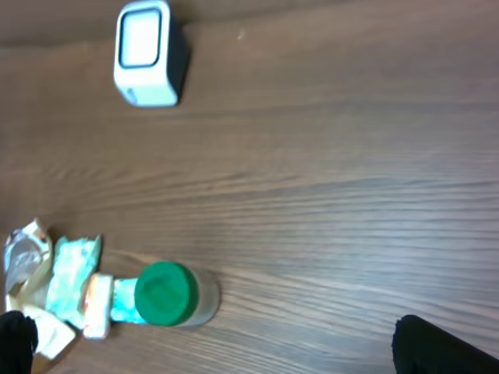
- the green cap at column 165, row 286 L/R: Left.
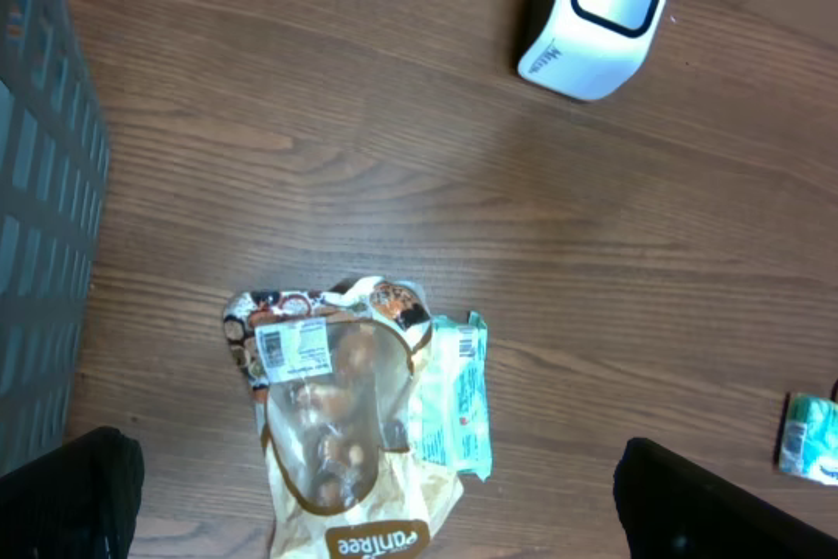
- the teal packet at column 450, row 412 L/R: Right.
